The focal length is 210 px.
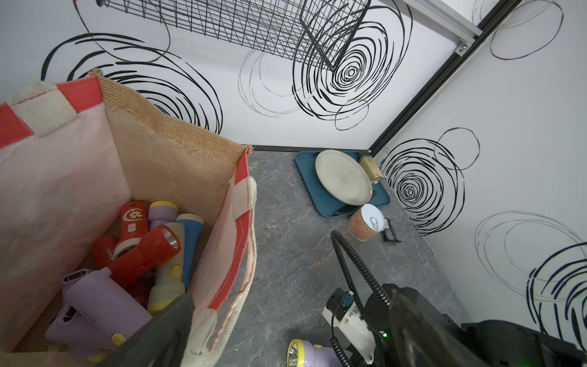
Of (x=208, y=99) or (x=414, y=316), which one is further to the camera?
(x=208, y=99)

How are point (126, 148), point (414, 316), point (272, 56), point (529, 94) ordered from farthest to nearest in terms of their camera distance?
point (529, 94), point (272, 56), point (126, 148), point (414, 316)

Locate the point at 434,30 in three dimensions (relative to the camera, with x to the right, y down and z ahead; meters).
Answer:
(0.363, -0.368, 0.519)

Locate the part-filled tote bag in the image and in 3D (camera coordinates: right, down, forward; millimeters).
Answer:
[177,159], at (-146, -31, 263)

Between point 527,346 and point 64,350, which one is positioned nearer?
point 527,346

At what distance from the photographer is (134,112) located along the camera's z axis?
23.5 cm

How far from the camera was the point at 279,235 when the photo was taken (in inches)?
18.46

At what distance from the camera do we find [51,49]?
0.333 meters

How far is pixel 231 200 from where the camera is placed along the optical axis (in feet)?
0.774

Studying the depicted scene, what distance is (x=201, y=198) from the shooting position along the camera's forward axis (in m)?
0.328

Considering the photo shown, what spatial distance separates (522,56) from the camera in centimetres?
49.5

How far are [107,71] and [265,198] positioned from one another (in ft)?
1.252

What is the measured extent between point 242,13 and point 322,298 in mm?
541

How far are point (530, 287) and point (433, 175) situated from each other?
0.339m

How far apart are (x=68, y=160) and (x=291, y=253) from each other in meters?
0.377

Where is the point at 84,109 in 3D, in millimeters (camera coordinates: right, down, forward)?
(-223, -77, 220)

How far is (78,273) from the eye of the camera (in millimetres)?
280

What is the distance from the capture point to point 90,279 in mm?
228
